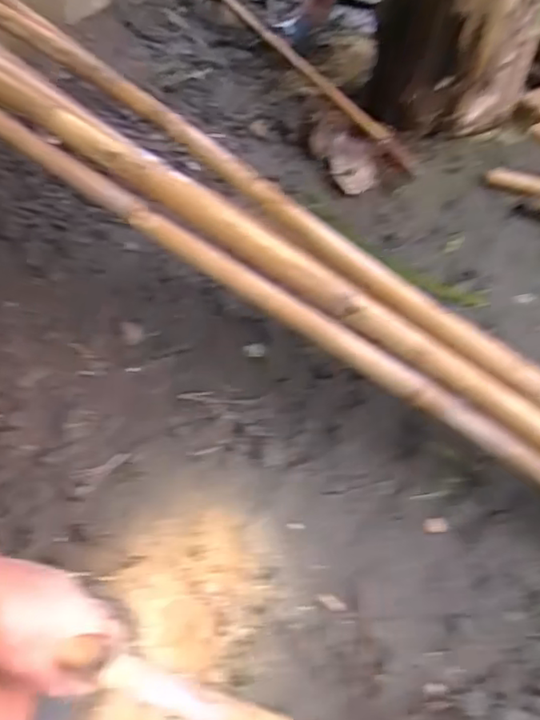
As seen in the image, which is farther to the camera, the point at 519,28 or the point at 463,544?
the point at 519,28

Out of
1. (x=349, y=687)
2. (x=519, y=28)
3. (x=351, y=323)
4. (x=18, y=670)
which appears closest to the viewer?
(x=18, y=670)

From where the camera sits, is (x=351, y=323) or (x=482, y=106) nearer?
(x=351, y=323)

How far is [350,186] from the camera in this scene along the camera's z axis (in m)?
1.20

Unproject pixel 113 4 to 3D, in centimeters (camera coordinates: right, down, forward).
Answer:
(-38.1, -86.5, 143.5)

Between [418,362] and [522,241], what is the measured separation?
1.785 feet

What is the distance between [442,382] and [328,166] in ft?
2.04

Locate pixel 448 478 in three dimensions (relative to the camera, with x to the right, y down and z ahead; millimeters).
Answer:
(236, 156, 816)

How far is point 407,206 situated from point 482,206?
158 mm

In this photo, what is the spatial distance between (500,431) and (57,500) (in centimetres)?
54.0

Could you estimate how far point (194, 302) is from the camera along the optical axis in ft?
3.15

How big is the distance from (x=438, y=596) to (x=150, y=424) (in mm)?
415

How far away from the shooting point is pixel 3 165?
110.5cm

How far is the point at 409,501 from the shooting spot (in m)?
0.79

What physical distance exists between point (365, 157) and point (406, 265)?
0.974ft

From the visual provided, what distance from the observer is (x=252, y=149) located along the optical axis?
1.27 metres

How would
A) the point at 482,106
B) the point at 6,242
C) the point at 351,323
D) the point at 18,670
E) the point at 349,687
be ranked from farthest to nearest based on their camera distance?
the point at 482,106 → the point at 6,242 → the point at 351,323 → the point at 349,687 → the point at 18,670

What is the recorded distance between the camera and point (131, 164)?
0.79m

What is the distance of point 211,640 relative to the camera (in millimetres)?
671

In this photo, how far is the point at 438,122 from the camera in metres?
1.29

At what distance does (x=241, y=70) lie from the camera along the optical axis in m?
1.47

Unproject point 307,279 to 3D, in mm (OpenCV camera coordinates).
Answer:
(47, -102, 769)
